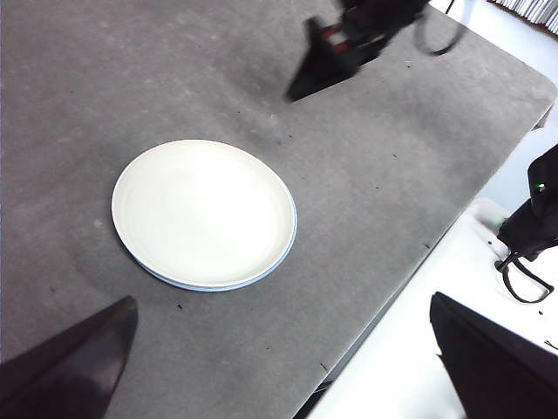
I need the approach-axis distance from the fingertips to the white plate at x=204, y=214. Use a full sentence.
The axial distance from the jaws to the white plate is 0.337m.

Left or right: where is the white plate relative to the jaws? Use a full sentence.
The lateral correction needed for the white plate is to the left.

